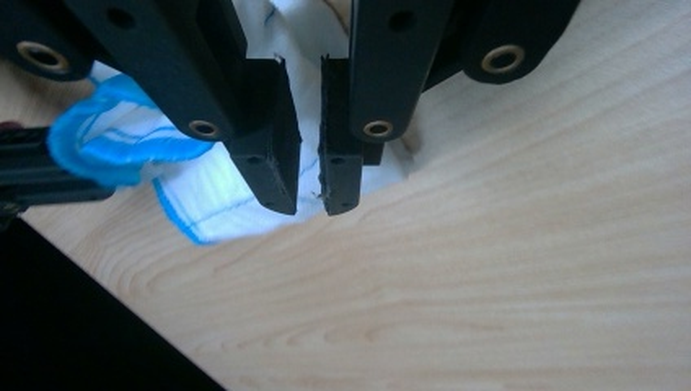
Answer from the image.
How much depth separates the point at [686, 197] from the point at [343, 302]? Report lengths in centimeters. 11.9 cm
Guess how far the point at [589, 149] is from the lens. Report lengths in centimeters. 12.3 cm
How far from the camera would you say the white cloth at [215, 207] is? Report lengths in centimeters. 17.7 cm
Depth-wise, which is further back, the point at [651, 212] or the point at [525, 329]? the point at [525, 329]
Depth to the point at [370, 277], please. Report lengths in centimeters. 21.2 cm
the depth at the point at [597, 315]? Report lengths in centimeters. 16.5 cm
